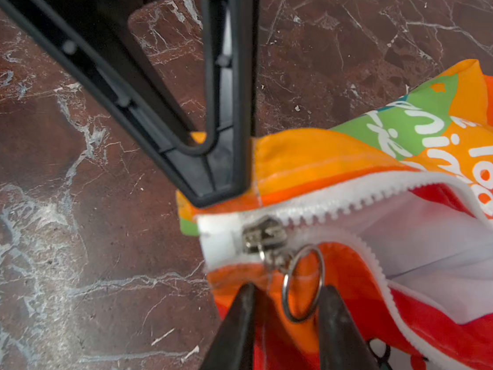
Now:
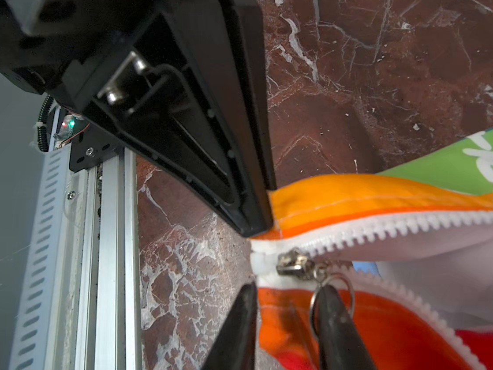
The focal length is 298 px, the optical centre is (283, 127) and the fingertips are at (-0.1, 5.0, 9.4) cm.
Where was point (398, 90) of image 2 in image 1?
[285, 74]
